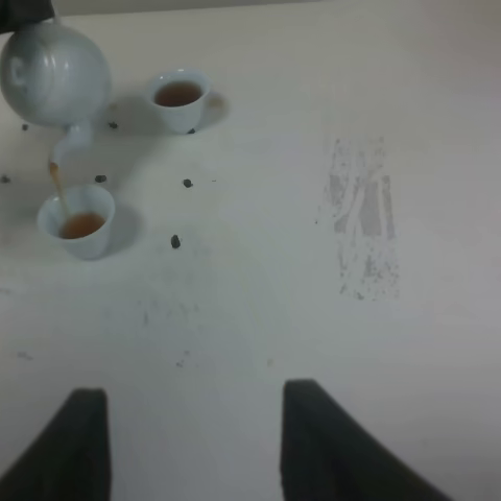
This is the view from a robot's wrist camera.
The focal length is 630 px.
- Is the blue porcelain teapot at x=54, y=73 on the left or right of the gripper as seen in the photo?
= left
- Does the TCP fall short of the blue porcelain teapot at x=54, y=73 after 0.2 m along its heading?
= Yes.
